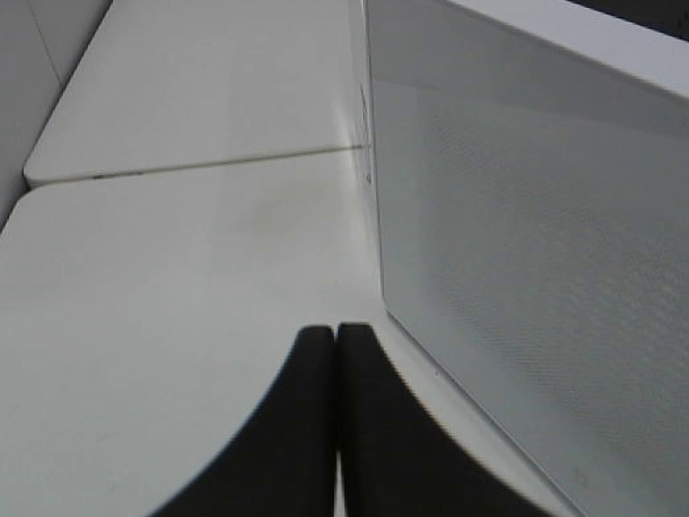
lens-to-spot at <537, 486> distance	376 mm
estimated depth of the spot at <193, 237>	571 mm
the spot at <129, 480> or the spot at <166, 192> farther away	the spot at <166, 192>
nearer to lens (the spot at <83, 26> / the spot at <42, 128>)	the spot at <42, 128>
lens-to-spot at <62, 79> distance	803 mm
